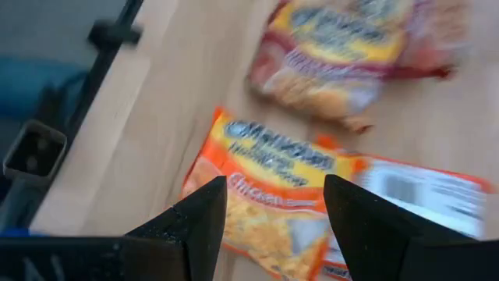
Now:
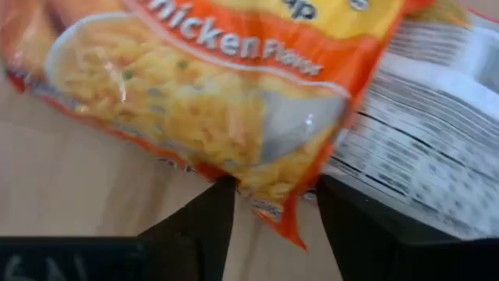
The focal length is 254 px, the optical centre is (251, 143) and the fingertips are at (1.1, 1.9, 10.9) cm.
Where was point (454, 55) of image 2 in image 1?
[367, 186]
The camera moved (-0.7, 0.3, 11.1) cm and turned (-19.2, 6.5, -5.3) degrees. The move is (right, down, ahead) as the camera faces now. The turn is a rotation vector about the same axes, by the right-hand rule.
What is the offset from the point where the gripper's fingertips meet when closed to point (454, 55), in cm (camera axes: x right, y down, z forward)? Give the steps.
Match in image 1: (367, 186)
Lens distortion: small
With the camera's turn undone = (367, 186) rotated by (19.2, -6.5, 5.3) degrees = (333, 109)
Disparity in x = 333 − 454 = -121 px
Pixels from centre = 333 − 251 = 82 px
Depth = (focal length × move right − pixels from centre × move ahead) ÷ disparity = (254 × (-0.7) − 82 × 11.1) ÷ (-121) = (-177.8 − 910.2) ÷ (-121) = -1088 ÷ (-121) = 9.0 cm
Right of the camera = (x − centre x) × depth ÷ focal length = (454 − 251) × 9.0 ÷ 254 = 7.2 cm
Down from the camera = (y − centre y) × depth ÷ focal length = (55 − 143) × 9.0 ÷ 254 = -3.1 cm
From the fingertips = (right, down, depth) − fingertips = (7.2, -3.1, 9.0) − (1.1, 1.9, 10.9) = (6.1, -5.0, -1.9) cm
Between the fingers? no
